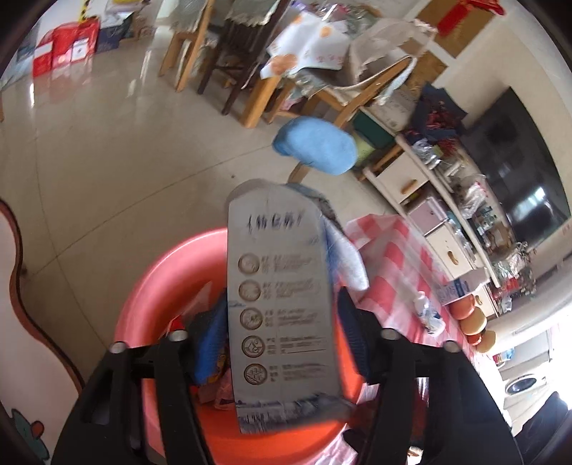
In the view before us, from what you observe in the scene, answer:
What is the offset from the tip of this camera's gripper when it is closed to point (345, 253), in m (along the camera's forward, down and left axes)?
(0.169, -0.011, -0.081)

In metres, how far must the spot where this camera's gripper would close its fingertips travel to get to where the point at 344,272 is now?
0.189

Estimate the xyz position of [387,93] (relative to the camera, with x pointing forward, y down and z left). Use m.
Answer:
(0.954, -0.810, -0.564)

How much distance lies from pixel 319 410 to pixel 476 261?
5.921 feet

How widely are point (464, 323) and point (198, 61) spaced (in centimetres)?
200.1

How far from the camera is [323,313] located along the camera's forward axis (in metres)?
0.105

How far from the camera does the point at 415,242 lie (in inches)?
18.79

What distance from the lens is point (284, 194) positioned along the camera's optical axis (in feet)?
0.435

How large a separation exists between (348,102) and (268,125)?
0.531 meters

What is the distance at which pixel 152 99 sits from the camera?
93.3 cm

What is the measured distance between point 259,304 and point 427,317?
0.358 metres

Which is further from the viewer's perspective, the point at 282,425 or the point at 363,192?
the point at 363,192

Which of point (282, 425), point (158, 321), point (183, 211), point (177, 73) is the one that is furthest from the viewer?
point (177, 73)

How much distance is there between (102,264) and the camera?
1.578 ft

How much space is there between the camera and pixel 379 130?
124.2 centimetres

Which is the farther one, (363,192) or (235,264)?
(363,192)

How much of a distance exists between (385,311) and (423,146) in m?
1.230

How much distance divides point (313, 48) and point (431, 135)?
88.8 centimetres

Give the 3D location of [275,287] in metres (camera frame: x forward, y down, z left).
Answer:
(0.112, 0.026, 0.006)

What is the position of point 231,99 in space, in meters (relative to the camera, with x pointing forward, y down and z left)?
(1.050, -0.783, 0.318)

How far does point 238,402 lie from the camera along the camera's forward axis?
8.4 cm

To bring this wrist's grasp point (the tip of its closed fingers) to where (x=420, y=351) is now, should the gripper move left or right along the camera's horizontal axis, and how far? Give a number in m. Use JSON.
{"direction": "right", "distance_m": 0.058}

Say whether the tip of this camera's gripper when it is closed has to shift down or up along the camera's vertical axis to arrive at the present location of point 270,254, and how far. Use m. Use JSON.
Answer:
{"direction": "up", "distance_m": 0.025}

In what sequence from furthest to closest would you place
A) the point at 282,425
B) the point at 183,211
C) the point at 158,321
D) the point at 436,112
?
1. the point at 436,112
2. the point at 183,211
3. the point at 158,321
4. the point at 282,425

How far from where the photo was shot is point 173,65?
1153 millimetres

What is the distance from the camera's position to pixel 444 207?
121.1 cm
